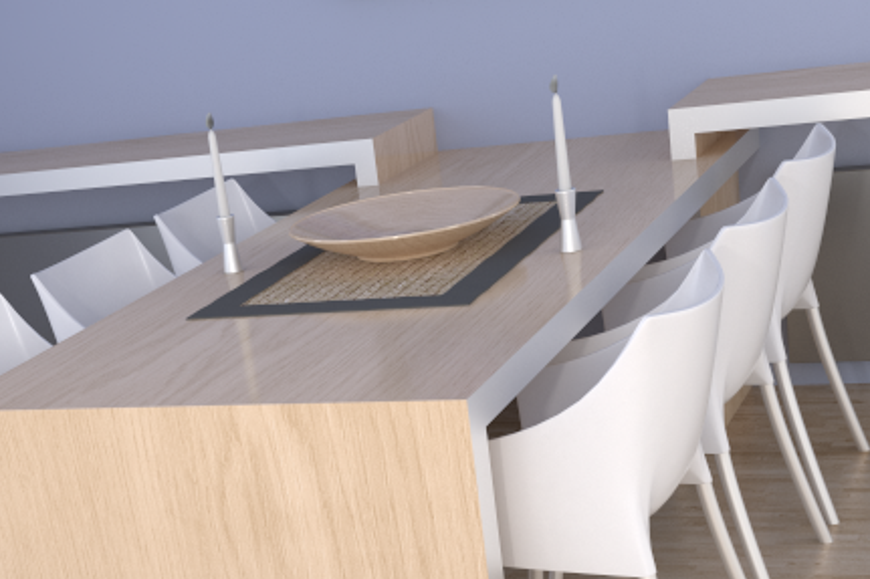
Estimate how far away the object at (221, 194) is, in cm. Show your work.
Opposite edges: (212, 119), (232, 274)
Physical size ≈ 33.8 cm
Size in pixels = √((232 − 212)² + (274 − 119)²) = 156 px
Focal length ≈ 1790 px
Depth = focal length × physical size / size in pixels = 1790 × 33.8 / 156 = 387.8 cm
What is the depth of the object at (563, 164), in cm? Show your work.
Opposite edges: (554, 76), (571, 252)
Physical size ≈ 34.9 cm
Size in pixels = √((571 − 554)² + (252 − 76)²) = 177 px
Depth = focal length × physical size / size in pixels = 1790 × 34.9 / 177 = 352.9 cm
